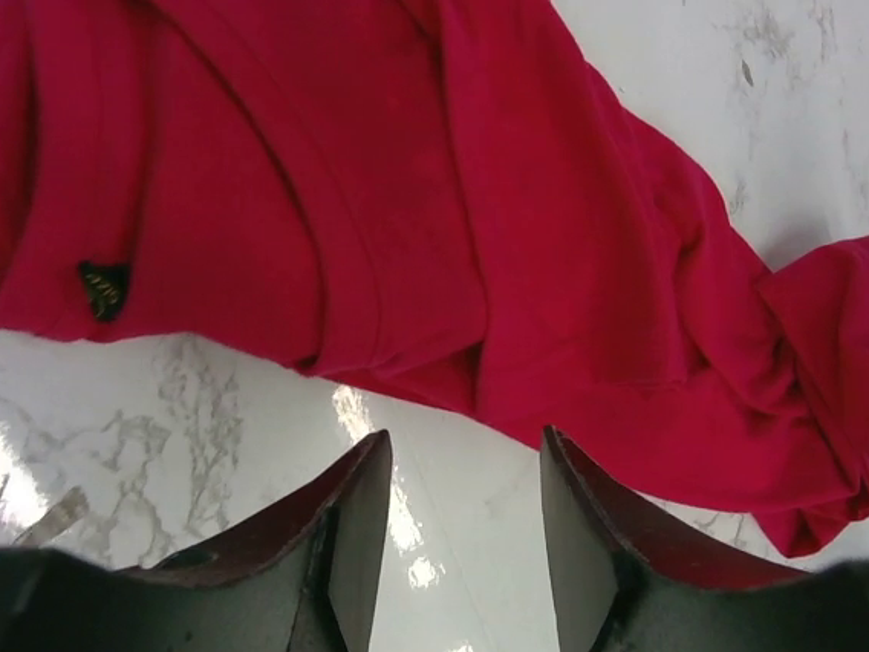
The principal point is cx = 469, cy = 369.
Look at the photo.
### so where's the small dark neck label relative to the camera? x, y, z please, in millimetres, axes x right, y down, z forward.
(-95, -23, 155)

